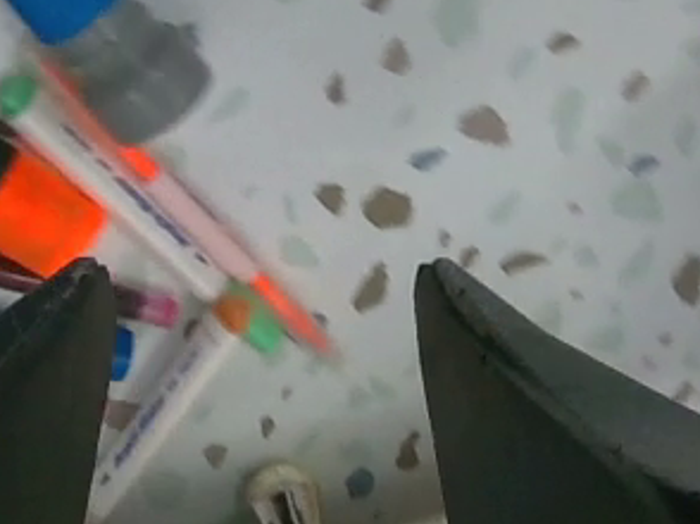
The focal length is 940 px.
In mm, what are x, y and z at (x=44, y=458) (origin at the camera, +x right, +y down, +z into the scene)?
(-36, 23, 109)

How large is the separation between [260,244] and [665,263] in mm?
162

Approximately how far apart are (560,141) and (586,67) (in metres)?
0.026

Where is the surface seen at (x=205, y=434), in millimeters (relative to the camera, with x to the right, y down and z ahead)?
(-51, 59, 330)

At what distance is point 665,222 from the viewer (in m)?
0.355

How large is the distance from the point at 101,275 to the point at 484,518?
6.7 cm

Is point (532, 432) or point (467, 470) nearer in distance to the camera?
point (532, 432)

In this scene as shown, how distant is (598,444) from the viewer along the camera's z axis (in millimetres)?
81

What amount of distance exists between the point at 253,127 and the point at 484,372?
17.9cm

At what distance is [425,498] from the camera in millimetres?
387

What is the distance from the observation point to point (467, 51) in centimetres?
28.8

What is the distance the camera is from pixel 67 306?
11.9cm

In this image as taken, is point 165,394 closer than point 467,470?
No

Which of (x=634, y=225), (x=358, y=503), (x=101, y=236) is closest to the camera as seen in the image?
(x=101, y=236)

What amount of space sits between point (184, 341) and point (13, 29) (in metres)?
0.118

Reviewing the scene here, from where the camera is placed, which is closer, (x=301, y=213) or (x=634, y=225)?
(x=301, y=213)

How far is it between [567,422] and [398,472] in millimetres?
295

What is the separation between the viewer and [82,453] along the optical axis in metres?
0.130

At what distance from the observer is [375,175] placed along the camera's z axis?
299 mm

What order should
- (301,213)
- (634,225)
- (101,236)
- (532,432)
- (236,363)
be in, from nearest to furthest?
1. (532,432)
2. (101,236)
3. (301,213)
4. (236,363)
5. (634,225)

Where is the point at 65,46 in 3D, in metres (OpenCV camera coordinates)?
(-0.069, -0.052, 0.218)

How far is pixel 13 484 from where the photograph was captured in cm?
9.6

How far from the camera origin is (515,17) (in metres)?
0.287
